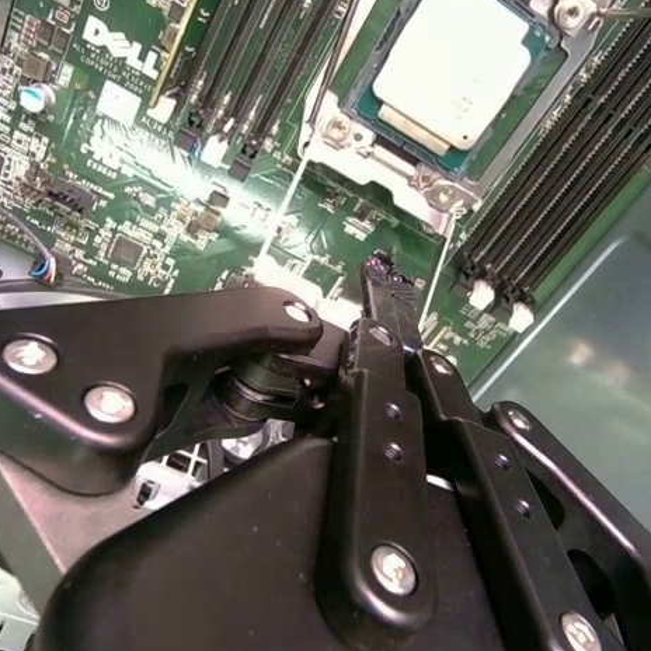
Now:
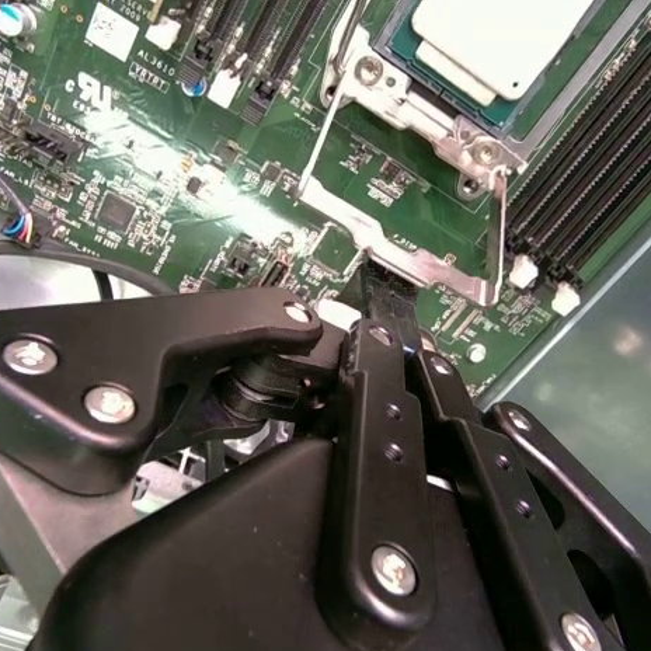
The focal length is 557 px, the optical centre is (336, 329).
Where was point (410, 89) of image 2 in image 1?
[375, 142]
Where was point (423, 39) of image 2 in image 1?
[383, 103]
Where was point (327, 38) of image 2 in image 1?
[302, 102]
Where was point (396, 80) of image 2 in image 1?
[363, 135]
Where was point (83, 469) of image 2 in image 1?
on the gripper
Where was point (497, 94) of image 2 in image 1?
[450, 145]
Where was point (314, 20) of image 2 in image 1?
[291, 87]
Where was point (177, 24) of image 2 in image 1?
[173, 101]
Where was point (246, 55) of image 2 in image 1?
[232, 120]
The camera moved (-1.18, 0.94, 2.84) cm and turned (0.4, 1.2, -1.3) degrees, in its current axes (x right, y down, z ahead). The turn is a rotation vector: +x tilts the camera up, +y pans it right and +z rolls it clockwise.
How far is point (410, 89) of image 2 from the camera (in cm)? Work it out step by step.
In image 1: (375, 142)
Lens distortion: small
With the camera's turn undone = (375, 142) rotated by (-0.4, -1.2, 1.3) degrees = (367, 147)
Parallax in y = 147 - 89 = 58 px
Pixels from centre = 147 - 329 = -182 px
Depth = (focal length * move down - pixels from centre * move ahead) / parallax = (557 * 0.94 - (-182) * 2.84) / 58 = (523.58 - (-516.88)) / 58 = 1040.46 / 58 = 17.9 cm
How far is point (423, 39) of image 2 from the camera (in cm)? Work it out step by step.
In image 1: (383, 103)
Lens distortion: small
With the camera's turn undone = (383, 103) rotated by (-0.4, -1.2, 1.3) degrees = (376, 109)
Parallax in y = 109 - 39 = 70 px
Pixels from centre = 109 - 329 = -220 px
Depth = (focal length * move down - pixels from centre * move ahead) / parallax = (557 * 0.94 - (-220) * 2.84) / 70 = (523.58 - (-624.8)) / 70 = 1148.38 / 70 = 16.4 cm
